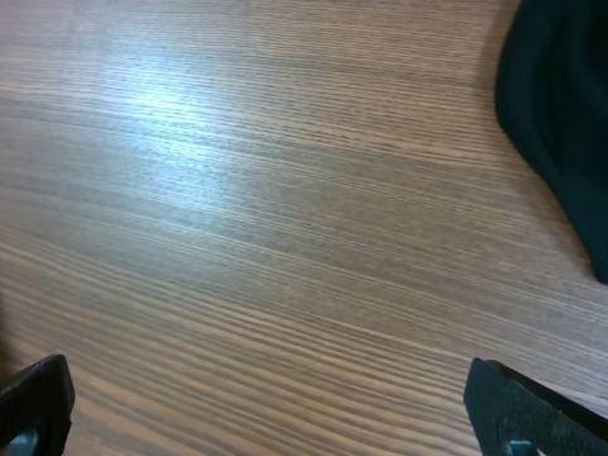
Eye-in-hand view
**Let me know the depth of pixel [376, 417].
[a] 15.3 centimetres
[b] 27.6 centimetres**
[b] 27.6 centimetres

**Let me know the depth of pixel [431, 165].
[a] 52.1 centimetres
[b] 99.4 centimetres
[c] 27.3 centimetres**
[c] 27.3 centimetres

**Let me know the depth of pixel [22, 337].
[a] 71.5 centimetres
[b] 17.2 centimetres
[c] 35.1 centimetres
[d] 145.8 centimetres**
[c] 35.1 centimetres

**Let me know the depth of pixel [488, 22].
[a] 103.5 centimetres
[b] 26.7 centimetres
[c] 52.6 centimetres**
[b] 26.7 centimetres

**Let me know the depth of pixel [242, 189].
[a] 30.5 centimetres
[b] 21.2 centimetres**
[a] 30.5 centimetres

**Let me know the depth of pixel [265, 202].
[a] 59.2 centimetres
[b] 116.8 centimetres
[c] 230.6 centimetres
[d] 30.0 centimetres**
[d] 30.0 centimetres

